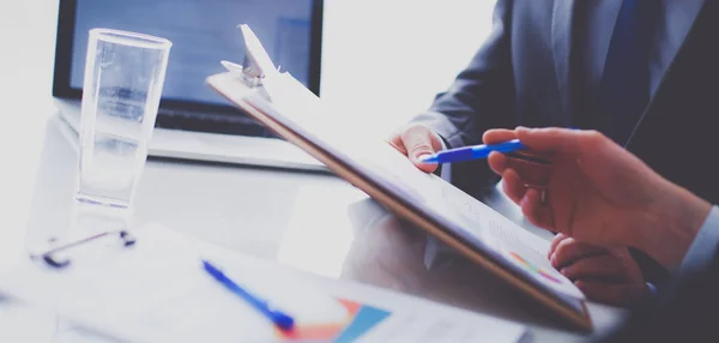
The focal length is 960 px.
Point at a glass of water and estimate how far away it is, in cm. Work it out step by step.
Position in the image: (119, 113)
Edges: (103, 204), (131, 32)
Apparent size = sqrt((131 - 103)**2 + (204 - 32)**2) = 174 px
Physical size ~ 14.4 cm
Distance = focal length * physical size / apparent size = 960 * 14.4 / 174 = 79.4 cm
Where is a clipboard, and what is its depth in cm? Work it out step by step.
Position in the image: (398, 187)
Edges: (229, 68), (592, 324)
Apparent size = sqrt((592 - 229)**2 + (324 - 68)**2) = 444 px
Physical size ~ 31.0 cm
Distance = focal length * physical size / apparent size = 960 * 31.0 / 444 = 67.0 cm
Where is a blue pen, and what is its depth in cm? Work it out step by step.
Position in the image: (472, 152)
Edges: (422, 160), (523, 144)
Apparent size = sqrt((523 - 422)**2 + (160 - 144)**2) = 102 px
Physical size ~ 7.8 cm
Distance = focal length * physical size / apparent size = 960 * 7.8 / 102 = 73.4 cm
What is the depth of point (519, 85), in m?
1.122
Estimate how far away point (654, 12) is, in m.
0.963
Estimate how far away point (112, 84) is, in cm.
79.3
